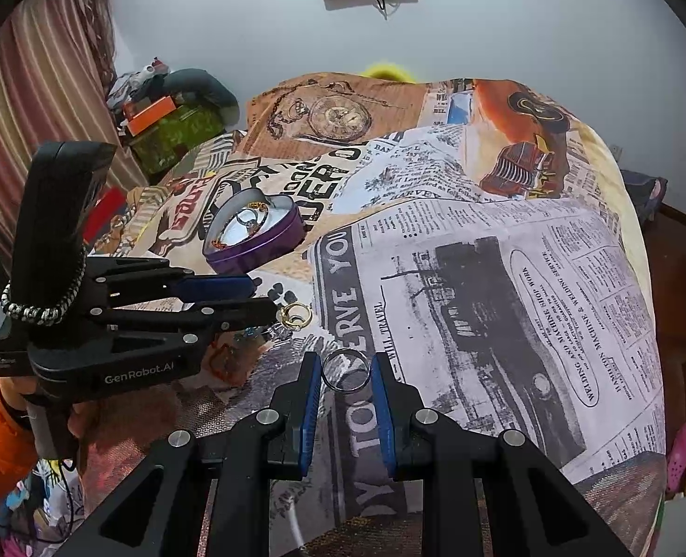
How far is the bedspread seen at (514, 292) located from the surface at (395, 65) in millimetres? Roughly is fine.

Approx. 1335 mm.

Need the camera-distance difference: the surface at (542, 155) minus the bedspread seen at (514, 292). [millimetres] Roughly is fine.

Approx. 185 mm.

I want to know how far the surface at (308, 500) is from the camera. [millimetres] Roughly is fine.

Approx. 90 mm.

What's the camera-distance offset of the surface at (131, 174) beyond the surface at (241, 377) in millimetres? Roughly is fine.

Approx. 1218 mm.

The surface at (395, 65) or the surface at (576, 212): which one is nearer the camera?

The surface at (576, 212).

